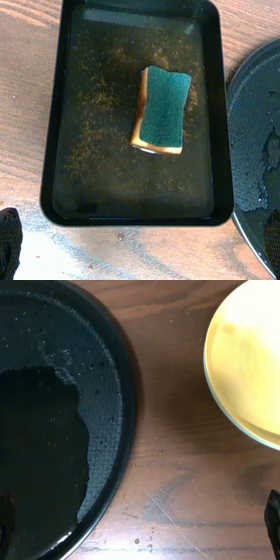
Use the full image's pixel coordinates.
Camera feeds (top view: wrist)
Operator: Relative to my fingertips, how far to the side is the sponge located at [162, 109]? Answer in cm.
Robot: right by 2 centimeters
Operator: Relative to my fingertips, how far to the side is the rectangular tray located at [59, 141]?
1: right by 9 centimeters
2: left by 9 centimeters
Robot: 2
Operator: Distance the end effector must still advance to draw level with the rectangular tray located at [59, 141]?
1: 5 centimeters
2: 12 centimeters
3: 19 centimeters
4: 8 centimeters
Robot: 3
Operator: What's the forward offset of the sponge located at [162, 109] from the fingertips along the tool axis?
1: 21 centimeters
2: 43 centimeters
3: 187 centimeters
4: 90 centimeters
Robot: 1
